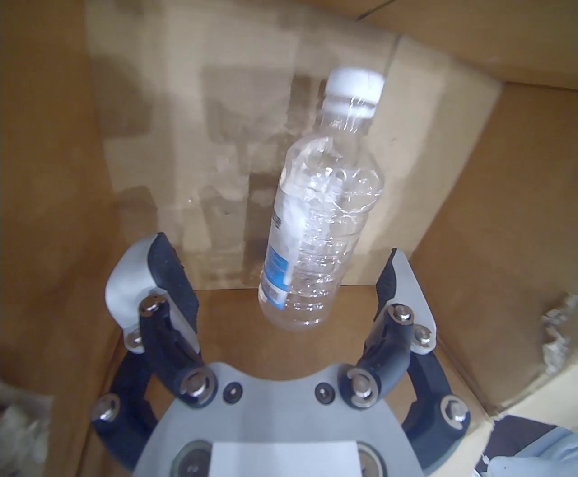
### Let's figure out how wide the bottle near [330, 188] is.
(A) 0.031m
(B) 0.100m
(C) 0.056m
C

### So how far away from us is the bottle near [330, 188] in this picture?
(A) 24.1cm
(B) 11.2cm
B

